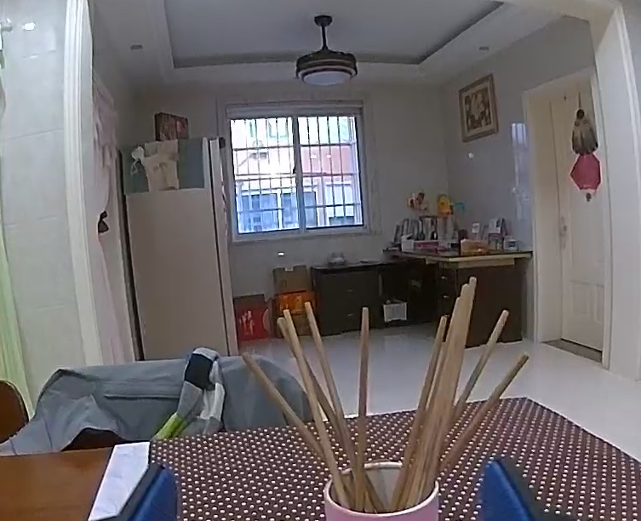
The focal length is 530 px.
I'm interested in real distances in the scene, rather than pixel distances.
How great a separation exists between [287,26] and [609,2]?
7.723ft

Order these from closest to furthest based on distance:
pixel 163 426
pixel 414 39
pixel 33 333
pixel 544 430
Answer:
pixel 544 430
pixel 163 426
pixel 33 333
pixel 414 39

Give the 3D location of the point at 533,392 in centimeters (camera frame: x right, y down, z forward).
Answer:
(121.2, 72.0, 273.6)

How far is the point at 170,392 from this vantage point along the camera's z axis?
805mm

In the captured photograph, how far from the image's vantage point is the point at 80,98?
2.13m

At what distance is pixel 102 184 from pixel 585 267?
3.24 metres

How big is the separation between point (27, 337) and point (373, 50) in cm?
368.7

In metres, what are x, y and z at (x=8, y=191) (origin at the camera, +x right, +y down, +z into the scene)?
(-1.383, -0.353, 2.032)

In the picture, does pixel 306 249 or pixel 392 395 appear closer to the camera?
pixel 392 395

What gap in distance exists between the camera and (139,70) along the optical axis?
4032 millimetres

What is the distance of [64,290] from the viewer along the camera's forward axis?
2107 millimetres

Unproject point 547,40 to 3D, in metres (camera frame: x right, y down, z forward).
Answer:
(1.666, -1.700, 3.428)

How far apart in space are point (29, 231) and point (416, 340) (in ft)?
10.04

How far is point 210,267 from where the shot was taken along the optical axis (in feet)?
12.17

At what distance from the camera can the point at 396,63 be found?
471.9cm

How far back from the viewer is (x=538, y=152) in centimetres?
373.1

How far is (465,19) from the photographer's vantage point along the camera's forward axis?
3716 mm

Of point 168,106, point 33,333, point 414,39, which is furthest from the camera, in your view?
point 168,106

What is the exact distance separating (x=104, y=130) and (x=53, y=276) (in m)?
1.26

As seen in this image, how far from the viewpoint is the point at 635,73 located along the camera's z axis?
2.64 metres

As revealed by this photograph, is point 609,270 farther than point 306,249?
No

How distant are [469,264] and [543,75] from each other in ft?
5.21

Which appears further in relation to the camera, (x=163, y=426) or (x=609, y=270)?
(x=609, y=270)
